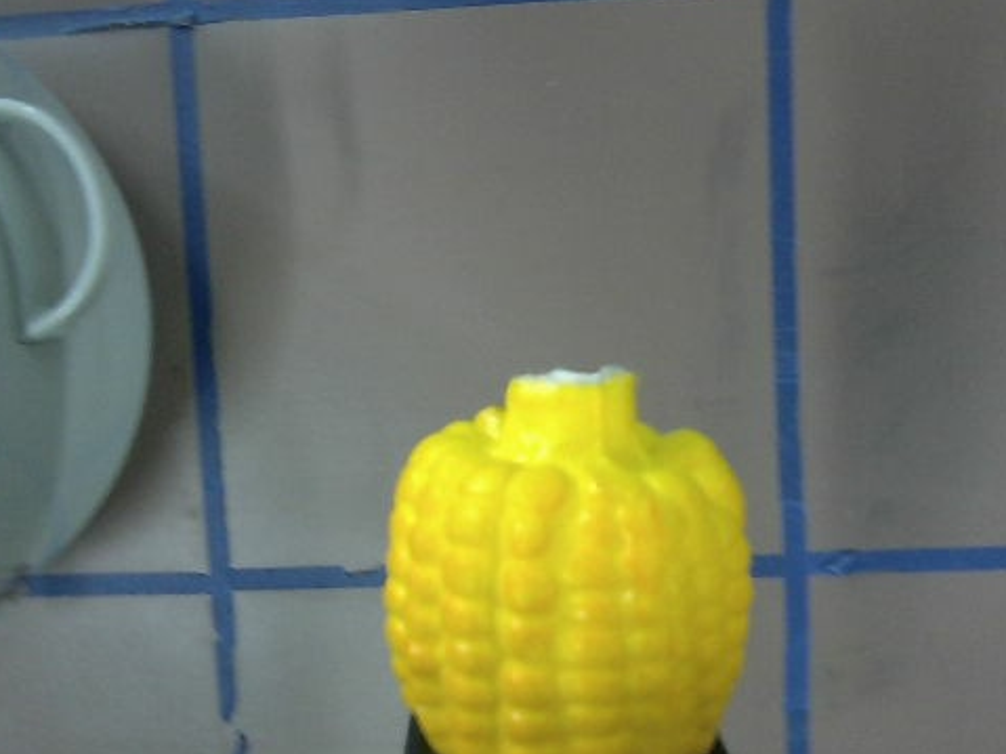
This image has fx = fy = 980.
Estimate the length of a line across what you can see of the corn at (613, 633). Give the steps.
Physical size ≈ 4.6 cm
Edges: (387, 633), (746, 633)
Size in the image = 746 - 387 = 359 px
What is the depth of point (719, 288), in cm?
39.7
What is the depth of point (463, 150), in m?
0.399
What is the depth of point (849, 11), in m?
0.383
